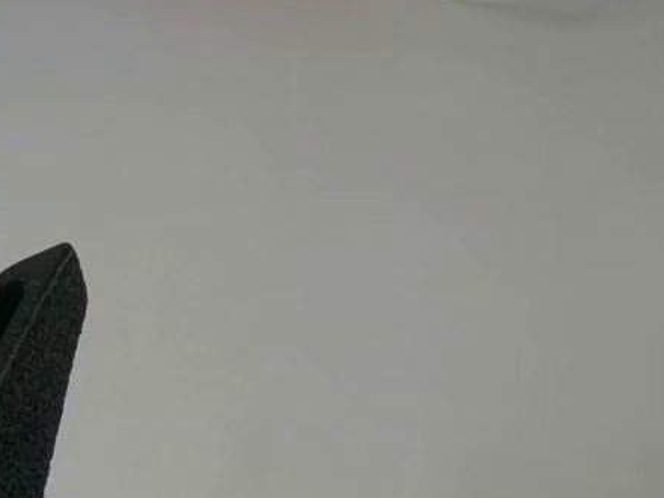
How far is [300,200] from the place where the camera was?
13.68 inches

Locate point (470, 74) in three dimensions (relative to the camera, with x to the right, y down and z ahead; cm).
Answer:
(5.9, -7.3, 40.9)

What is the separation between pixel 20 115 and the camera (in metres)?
0.383

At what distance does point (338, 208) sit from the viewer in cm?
34.4

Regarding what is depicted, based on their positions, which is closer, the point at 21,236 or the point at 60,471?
the point at 60,471

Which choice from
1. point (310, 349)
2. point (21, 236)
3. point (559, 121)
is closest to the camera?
point (310, 349)

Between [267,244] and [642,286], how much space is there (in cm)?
12.6

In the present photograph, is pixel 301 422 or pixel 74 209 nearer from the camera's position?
pixel 301 422

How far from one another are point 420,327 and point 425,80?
0.460 ft

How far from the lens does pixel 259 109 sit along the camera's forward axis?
38.8cm

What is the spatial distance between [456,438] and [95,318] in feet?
0.386

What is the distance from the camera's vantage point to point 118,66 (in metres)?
0.409

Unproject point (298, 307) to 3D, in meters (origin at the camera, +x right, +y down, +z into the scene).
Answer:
(-0.010, 0.019, 0.308)

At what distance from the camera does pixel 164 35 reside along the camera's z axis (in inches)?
16.86

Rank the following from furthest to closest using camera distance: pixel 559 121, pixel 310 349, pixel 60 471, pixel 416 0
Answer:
1. pixel 416 0
2. pixel 559 121
3. pixel 310 349
4. pixel 60 471

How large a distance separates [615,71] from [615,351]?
163 mm

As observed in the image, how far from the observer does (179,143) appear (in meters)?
0.371

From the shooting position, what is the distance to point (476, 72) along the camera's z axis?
16.13 inches

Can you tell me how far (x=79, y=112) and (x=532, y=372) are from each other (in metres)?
0.205

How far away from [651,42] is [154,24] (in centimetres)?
22.0

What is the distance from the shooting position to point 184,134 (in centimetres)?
37.4

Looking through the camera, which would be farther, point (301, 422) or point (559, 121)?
point (559, 121)

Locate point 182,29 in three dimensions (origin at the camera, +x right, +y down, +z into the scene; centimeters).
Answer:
(-6.4, -9.5, 43.3)
